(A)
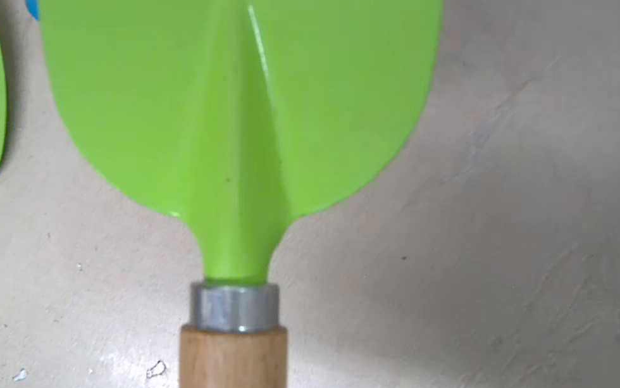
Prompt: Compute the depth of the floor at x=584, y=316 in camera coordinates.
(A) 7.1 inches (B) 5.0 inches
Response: A

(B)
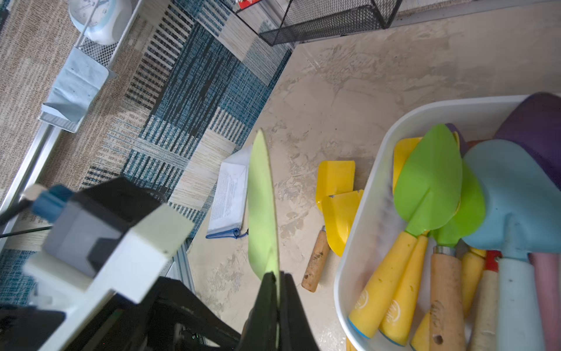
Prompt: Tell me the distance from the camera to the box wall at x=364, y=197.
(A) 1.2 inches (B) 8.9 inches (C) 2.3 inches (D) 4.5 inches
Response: B

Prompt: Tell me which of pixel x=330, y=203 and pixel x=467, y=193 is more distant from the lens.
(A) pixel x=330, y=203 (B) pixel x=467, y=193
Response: A

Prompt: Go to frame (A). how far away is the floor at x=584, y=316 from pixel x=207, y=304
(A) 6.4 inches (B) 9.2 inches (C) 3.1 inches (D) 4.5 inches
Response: A

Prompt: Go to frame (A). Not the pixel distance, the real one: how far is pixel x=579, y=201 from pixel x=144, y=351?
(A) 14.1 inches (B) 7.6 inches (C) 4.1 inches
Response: B

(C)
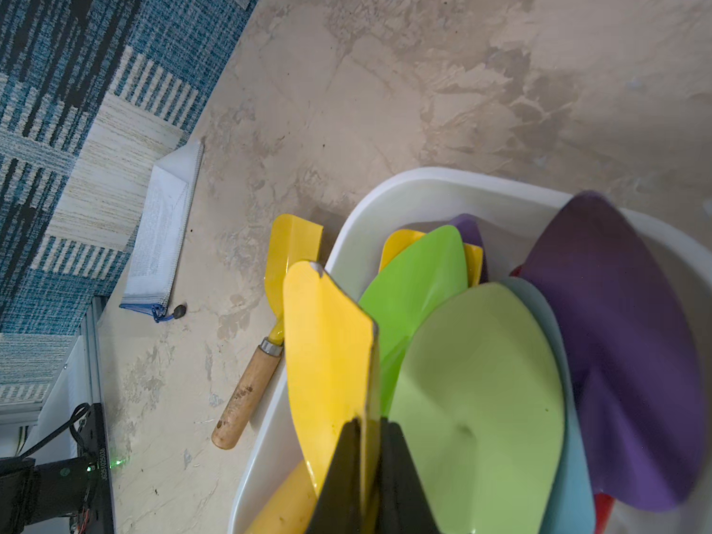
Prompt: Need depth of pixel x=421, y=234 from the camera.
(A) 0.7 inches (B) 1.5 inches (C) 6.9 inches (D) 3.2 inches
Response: C

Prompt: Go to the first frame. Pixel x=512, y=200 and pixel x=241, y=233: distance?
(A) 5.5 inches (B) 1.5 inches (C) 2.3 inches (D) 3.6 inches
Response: A

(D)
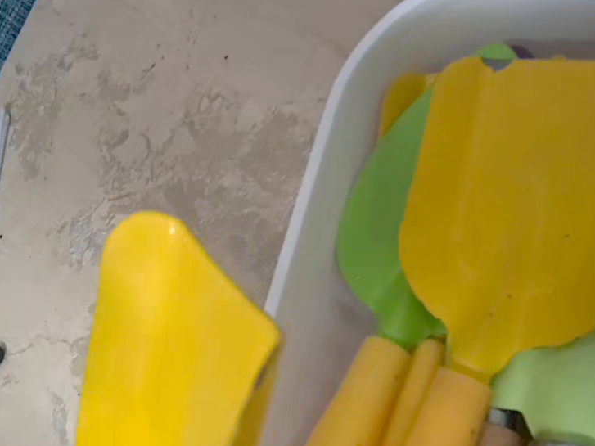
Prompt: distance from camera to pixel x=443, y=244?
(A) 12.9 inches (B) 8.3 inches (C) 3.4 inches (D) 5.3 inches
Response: B

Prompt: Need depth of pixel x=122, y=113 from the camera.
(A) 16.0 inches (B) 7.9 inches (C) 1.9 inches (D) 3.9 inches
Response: A

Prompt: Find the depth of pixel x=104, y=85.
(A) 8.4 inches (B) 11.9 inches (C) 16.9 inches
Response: C

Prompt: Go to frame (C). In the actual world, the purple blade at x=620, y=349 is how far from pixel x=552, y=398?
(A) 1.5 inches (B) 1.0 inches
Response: B

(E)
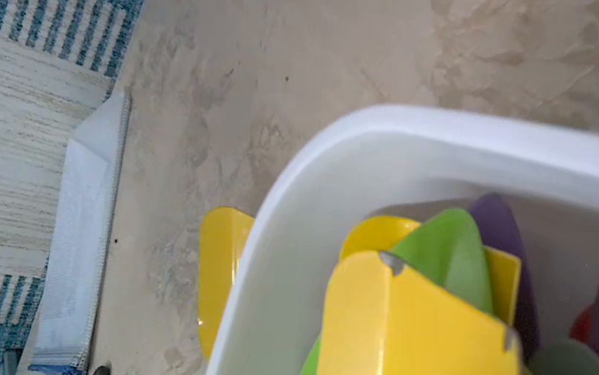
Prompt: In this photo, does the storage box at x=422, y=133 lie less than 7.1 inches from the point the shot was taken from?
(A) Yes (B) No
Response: A

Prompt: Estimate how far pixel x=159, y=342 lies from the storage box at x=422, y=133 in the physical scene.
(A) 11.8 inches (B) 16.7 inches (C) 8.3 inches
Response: A

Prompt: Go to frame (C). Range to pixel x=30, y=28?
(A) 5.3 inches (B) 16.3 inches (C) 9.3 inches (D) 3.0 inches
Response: B

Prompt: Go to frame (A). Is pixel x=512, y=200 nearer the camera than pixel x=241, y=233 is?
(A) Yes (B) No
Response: B

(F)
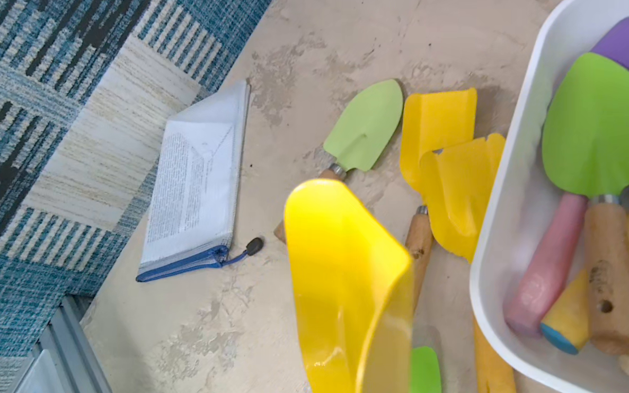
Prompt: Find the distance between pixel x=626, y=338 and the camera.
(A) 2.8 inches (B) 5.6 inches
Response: B

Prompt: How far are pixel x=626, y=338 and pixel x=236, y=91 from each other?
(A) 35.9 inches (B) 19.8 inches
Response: B

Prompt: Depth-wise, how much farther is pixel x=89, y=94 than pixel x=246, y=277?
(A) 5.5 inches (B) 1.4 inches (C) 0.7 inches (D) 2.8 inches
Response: A

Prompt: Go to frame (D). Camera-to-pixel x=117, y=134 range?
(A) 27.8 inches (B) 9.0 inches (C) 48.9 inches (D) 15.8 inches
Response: D

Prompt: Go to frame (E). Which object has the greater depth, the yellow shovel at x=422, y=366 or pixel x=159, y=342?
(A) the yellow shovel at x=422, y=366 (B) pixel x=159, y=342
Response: B

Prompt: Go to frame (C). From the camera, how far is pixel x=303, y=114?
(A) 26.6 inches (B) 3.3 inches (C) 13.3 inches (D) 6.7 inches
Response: C

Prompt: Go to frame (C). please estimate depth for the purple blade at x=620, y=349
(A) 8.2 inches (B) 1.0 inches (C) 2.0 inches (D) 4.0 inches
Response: D

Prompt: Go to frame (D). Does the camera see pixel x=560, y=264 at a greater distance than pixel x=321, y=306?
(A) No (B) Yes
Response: A

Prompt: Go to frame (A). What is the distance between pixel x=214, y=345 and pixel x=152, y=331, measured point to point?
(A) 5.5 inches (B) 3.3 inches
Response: A

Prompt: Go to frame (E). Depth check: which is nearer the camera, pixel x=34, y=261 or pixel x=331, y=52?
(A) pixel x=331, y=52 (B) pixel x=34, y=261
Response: A

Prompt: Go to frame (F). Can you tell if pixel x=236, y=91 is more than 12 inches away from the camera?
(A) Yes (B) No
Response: A

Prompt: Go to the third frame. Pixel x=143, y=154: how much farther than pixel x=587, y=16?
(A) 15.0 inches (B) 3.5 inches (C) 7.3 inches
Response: A

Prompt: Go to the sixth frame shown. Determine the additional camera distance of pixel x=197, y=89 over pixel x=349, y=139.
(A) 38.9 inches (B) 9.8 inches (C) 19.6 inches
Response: B

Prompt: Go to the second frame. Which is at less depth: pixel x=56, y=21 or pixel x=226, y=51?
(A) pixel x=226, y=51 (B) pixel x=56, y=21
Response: B

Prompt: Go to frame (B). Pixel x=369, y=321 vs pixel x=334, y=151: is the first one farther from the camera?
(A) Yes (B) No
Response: B

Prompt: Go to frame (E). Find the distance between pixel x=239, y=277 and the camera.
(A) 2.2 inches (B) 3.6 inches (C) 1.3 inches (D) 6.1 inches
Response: D

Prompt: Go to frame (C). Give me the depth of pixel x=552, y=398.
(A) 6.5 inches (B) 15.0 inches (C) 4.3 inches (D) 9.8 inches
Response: C

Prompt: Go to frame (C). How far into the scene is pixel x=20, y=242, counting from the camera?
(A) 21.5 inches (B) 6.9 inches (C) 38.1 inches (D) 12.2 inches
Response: A

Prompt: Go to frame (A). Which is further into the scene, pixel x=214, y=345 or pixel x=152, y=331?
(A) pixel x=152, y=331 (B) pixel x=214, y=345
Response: A

